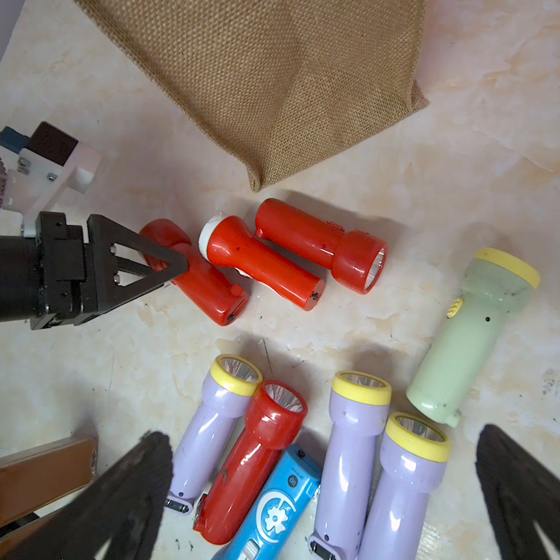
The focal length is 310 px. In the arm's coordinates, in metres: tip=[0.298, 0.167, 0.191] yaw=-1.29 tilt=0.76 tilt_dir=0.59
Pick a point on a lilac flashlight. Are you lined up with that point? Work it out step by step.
Lilac flashlight: pixel (361, 393)
Where the gripper would land if lowered straight down: (378, 395)
Offset right in the picture ~ -0.012 m
Offset up in the picture ~ 0.001 m
Picture right, in the arm's axes = (cos(yaw), sin(yaw)) = (cos(-1.29), sin(-1.29)) = (0.277, -0.961)
Picture up, in the arm's axes = (-sin(yaw), cos(yaw)) = (0.961, 0.277)
Move = offset right * picture right + offset up * picture up = -0.012 * (0.277, -0.961) + 0.001 * (0.961, 0.277) = (-0.002, 0.012) m
Goal = tip + move = (0.298, 0.167) + (-0.002, 0.012) = (0.296, 0.179) m
Length of the move = sqrt((-0.002)**2 + 0.012**2) = 0.012 m
Lined up (within 0.02 m)? 0.012 < 0.02, so yes
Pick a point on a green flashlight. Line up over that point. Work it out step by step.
Green flashlight: pixel (501, 281)
Where the gripper would land if lowered straight down: (378, 395)
Offset right in the picture ~ 0.088 m
Offset up in the picture ~ 0.075 m
Picture right, in the arm's axes = (cos(yaw), sin(yaw)) = (cos(-1.29), sin(-1.29)) = (0.277, -0.961)
Picture up, in the arm's axes = (-sin(yaw), cos(yaw)) = (0.961, 0.277)
Move = offset right * picture right + offset up * picture up = 0.088 * (0.277, -0.961) + 0.075 * (0.961, 0.277) = (0.096, -0.064) m
Goal = tip + move = (0.298, 0.167) + (0.096, -0.064) = (0.394, 0.103) m
Length of the move = sqrt(0.096**2 + (-0.064)**2) = 0.115 m
Lined up already (within 0.02 m)? 0.115 >= 0.02, so no
